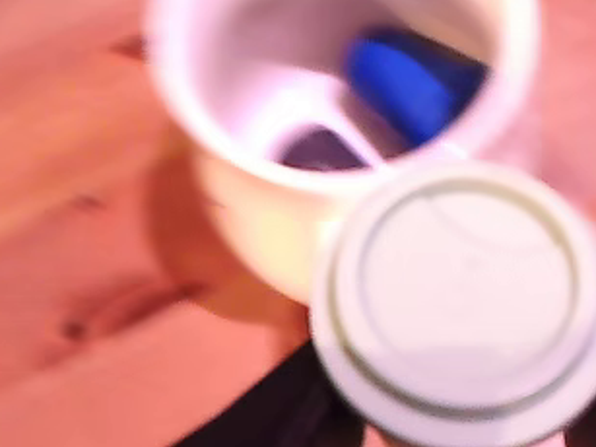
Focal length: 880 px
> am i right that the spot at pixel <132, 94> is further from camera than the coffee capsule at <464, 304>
Yes
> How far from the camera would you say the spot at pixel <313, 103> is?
0.277 meters
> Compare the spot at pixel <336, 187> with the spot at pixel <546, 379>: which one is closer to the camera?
The spot at pixel <546, 379>
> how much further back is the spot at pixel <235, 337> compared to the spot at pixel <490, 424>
0.167 meters
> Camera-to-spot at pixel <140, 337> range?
0.269 meters
